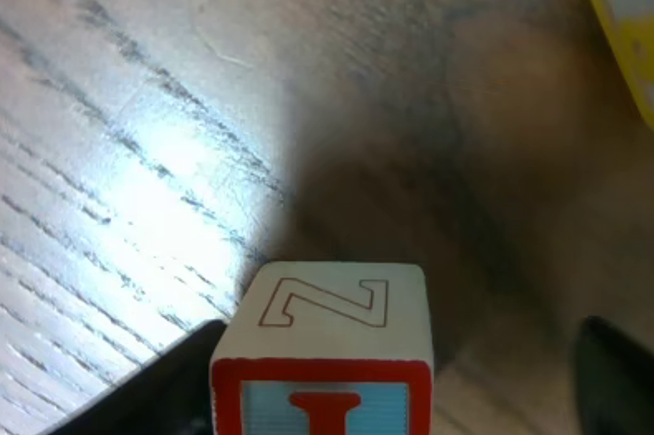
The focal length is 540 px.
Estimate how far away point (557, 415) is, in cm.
10.8
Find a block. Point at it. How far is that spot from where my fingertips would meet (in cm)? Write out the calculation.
Where the fingertips would meet: at (396, 360), depth ≈ 9.5 cm
Block: at (323, 354), depth ≈ 7.1 cm
Forward = object depth − fingertip depth = 7.1 − 9.5 = -2.4 cm
Right of the fingertips ≈ -1.0 cm
Down from the fingertips ≈ -0.9 cm
Total distance = √(forward² + right² + down²) = √((-2.4)² + (-1.0)² + (-0.9)²) = 2.8 cm
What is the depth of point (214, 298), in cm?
10.1
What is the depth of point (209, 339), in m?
0.085
